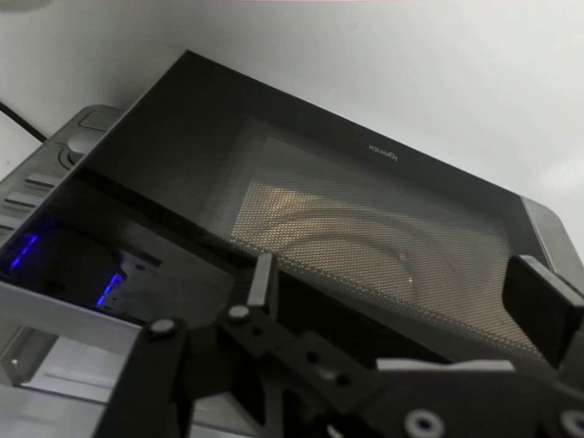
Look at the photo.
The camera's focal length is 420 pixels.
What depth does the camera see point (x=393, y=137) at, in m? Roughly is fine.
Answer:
0.38 m
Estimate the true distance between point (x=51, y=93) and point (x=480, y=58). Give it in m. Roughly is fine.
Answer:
0.39 m
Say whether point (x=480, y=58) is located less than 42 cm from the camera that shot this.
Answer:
yep
